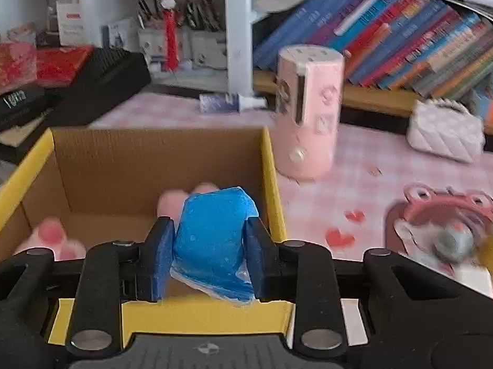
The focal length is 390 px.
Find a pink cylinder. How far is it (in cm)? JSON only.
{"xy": [307, 111], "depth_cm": 45.7}
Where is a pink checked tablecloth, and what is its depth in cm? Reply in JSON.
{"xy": [377, 163], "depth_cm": 53.1}
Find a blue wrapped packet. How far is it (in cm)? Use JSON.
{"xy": [214, 238], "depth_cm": 13.4}
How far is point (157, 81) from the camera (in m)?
0.85
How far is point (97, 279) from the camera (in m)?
0.08
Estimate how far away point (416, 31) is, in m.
0.60
